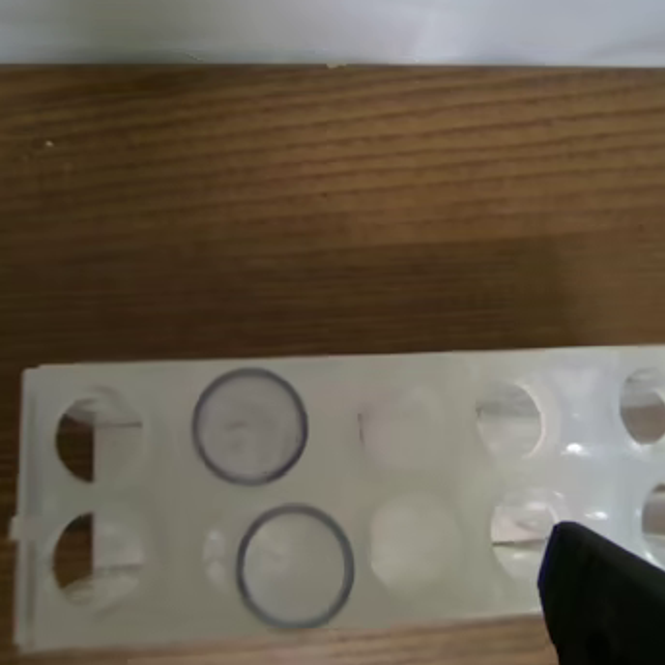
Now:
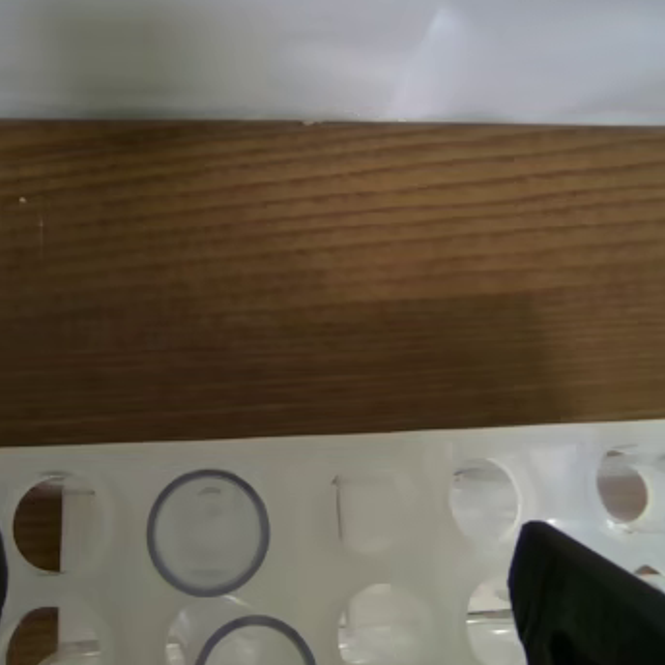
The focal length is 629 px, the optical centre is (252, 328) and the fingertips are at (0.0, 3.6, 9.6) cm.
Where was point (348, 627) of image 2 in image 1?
[377, 541]
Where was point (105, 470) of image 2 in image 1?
[143, 387]
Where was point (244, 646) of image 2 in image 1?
[278, 548]
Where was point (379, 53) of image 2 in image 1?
out of view
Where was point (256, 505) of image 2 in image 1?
[297, 406]
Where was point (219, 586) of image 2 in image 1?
[261, 474]
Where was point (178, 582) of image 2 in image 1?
[221, 471]
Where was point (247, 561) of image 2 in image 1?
[288, 451]
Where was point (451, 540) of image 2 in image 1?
[476, 453]
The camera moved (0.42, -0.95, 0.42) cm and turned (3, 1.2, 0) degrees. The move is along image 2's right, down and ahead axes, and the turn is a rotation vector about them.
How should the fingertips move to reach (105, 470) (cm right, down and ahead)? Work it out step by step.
In image 1: (143, 387)
Lens distortion: small
With the camera's turn undone = (143, 387) rotated by (-3, -1.2, 0) degrees = (129, 421)
Parallax in y = 421 − 470 = -49 px
Pixels from centre = 421 − 328 = 93 px
Depth = (focal length × move down − pixels from centre × move ahead) ÷ parallax = (629 × (-0.95) − 93 × 0.42) ÷ (-49) = (-597.55 − 39.06) ÷ (-49) = -636.61 ÷ (-49) = 13.0 cm
Right of the camera = (x − centre x) × depth ÷ focal length = (105 − 252) × 13.0 ÷ 629 = -3.0 cm
Down from the camera = (y − centre y) × depth ÷ focal length = (470 − 328) × 13.0 ÷ 629 = 2.9 cm
From the fingertips = (right, down, depth) − fingertips = (-3.0, 2.9, 13.0) − (0.0, 3.6, 9.6) = (-3.0, -0.7, 3.4) cm
Would closing now pinch that exact spot? no
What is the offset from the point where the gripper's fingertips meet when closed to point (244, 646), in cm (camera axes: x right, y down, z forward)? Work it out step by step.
In image 1: (278, 548)
Lens distortion: small
With the camera's turn undone = (278, 548) rotated by (-3, -1.2, 0) degrees = (265, 586)
Parallax in y = 586 − 646 = -60 px
Pixels from centre = 586 − 328 = 258 px
Depth = (focal length × move down − pixels from centre × move ahead) ÷ parallax = (629 × (-0.95) − 258 × 0.42) ÷ (-60) = (-597.55 − 108.36) ÷ (-60) = -705.91 ÷ (-60) = 11.8 cm
Right of the camera = (x − centre x) × depth ÷ focal length = (244 − 252) × 11.8 ÷ 629 = -0.2 cm
Down from the camera = (y − centre y) × depth ÷ focal length = (646 − 328) × 11.8 ÷ 629 = 6.0 cm
From the fingertips = (right, down, depth) − fingertips = (-0.2, 6.0, 11.8) − (0.0, 3.6, 9.6) = (-0.2, 2.4, 2.2) cm
Would closing now pinch that exact spot? no
